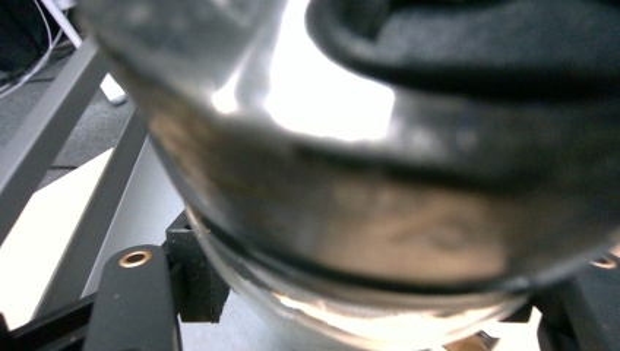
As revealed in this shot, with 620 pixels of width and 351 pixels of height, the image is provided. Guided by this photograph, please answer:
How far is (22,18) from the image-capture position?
1.695 m

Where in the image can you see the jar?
(366, 182)
